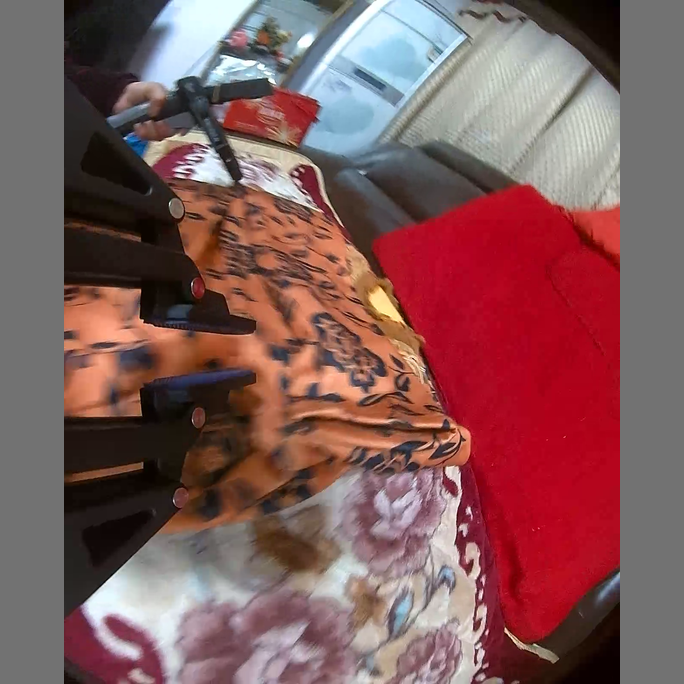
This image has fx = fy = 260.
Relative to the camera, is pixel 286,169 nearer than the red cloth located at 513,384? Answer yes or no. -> no
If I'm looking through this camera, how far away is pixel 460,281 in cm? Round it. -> I'd say 41 centimetres.
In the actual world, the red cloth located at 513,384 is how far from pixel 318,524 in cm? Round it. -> I'd say 33 centimetres.
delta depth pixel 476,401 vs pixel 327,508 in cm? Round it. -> 16 centimetres farther.
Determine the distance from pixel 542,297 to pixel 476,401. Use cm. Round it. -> Straight line: 24 centimetres.
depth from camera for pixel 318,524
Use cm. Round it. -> It's about 14 centimetres away.
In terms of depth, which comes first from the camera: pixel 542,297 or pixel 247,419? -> The nearer one is pixel 247,419.
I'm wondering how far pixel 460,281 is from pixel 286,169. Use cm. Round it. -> Around 65 centimetres.
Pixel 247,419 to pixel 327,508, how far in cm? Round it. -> Approximately 8 centimetres.
